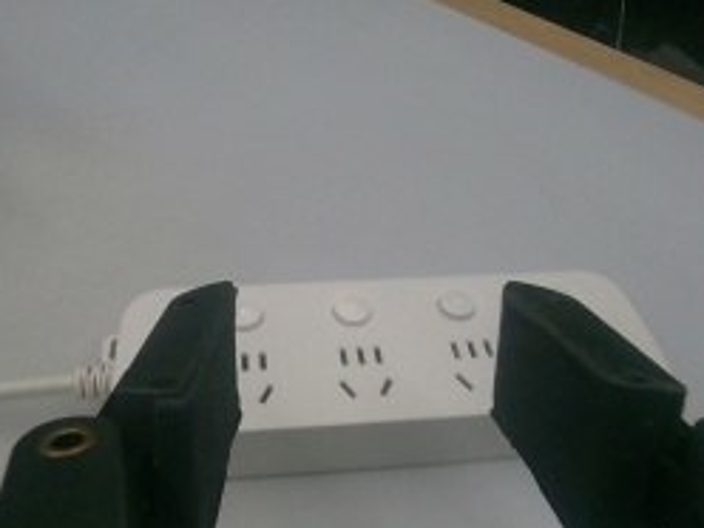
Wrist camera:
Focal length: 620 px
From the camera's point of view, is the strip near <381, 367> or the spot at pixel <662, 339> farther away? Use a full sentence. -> Between the strip near <381, 367> and the spot at pixel <662, 339>, the one that lies farther from the camera is the spot at pixel <662, 339>.
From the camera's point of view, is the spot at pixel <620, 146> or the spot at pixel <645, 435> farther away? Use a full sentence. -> Between the spot at pixel <620, 146> and the spot at pixel <645, 435>, the one that lies farther from the camera is the spot at pixel <620, 146>.
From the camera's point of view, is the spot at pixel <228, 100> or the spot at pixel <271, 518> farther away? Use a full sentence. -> Between the spot at pixel <228, 100> and the spot at pixel <271, 518>, the one that lies farther from the camera is the spot at pixel <228, 100>.
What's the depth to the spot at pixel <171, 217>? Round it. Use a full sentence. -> Measured from the camera, the spot at pixel <171, 217> is 32 cm away.
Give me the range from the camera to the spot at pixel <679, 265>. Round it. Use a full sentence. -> Along the camera's viewing axis, the spot at pixel <679, 265> is 34 cm out.
